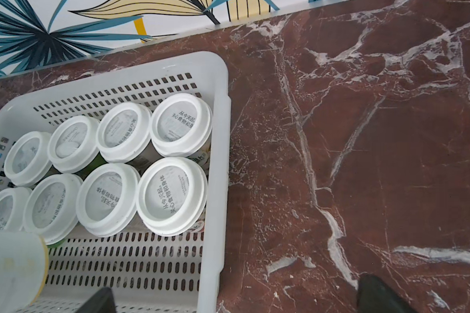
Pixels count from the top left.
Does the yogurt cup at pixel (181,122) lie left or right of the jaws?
Left, judging by the image.
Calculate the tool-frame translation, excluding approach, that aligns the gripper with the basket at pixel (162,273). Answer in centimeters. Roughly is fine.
Go 9 centimeters left and 18 centimeters down.
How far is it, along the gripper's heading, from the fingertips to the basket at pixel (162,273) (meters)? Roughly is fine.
Close to 0.14 meters.
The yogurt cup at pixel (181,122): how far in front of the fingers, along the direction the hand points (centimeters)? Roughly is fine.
Estimated 21 centimeters.
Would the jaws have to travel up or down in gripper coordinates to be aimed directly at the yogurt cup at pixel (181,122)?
You'd move down.
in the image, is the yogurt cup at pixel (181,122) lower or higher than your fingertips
In the image, the yogurt cup at pixel (181,122) appears higher than the fingertips.
